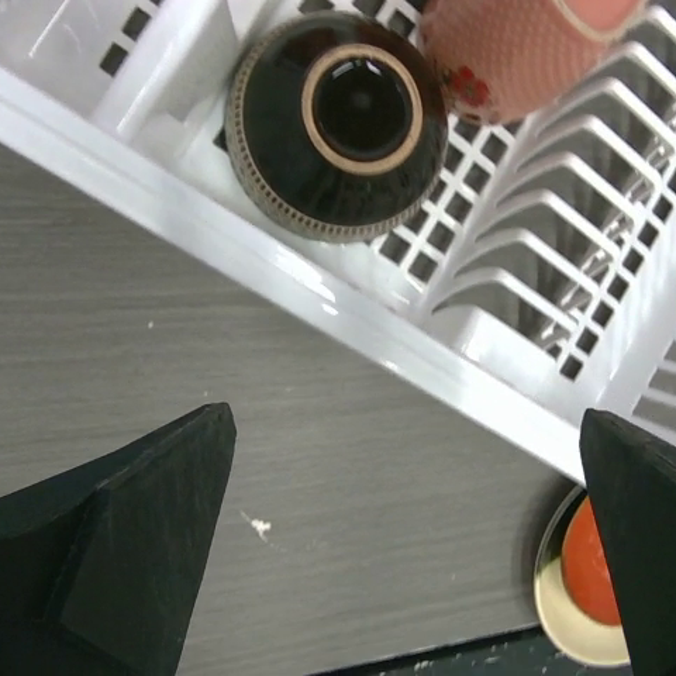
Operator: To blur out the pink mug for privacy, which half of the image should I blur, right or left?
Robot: right
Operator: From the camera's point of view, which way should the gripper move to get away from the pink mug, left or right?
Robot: left
